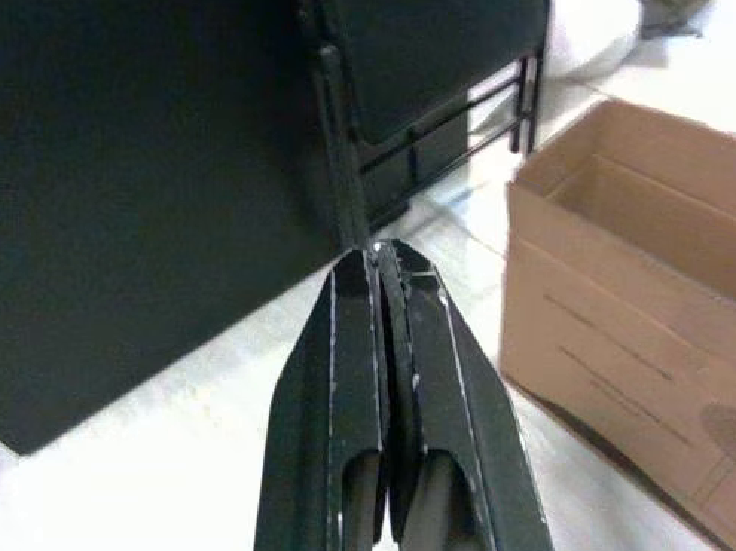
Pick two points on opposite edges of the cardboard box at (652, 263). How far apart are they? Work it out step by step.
Real span ≈ 42.4 cm
Edge pixels: (652, 112), (652, 480)
Apparent span = 480 − 112 = 368 px
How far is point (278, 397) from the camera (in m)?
0.078
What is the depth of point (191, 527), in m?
0.832
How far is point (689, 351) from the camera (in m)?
0.527
